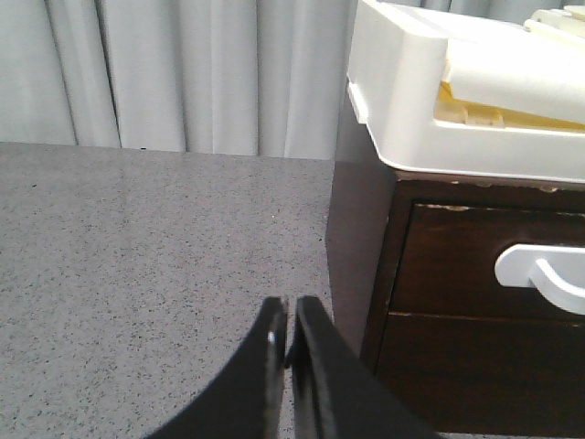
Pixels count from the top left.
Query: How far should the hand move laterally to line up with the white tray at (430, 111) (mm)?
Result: right: 77 millimetres
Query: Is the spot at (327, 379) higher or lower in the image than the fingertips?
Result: lower
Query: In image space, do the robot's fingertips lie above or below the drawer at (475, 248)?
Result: below
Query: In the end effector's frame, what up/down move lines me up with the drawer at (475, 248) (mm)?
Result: down: 49 millimetres
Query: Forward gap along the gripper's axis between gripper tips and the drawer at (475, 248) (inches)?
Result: 5.6 inches
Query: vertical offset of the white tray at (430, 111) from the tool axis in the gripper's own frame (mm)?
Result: up: 32 millimetres
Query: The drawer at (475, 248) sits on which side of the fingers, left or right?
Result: right
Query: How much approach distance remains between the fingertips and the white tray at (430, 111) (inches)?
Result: 5.8 inches
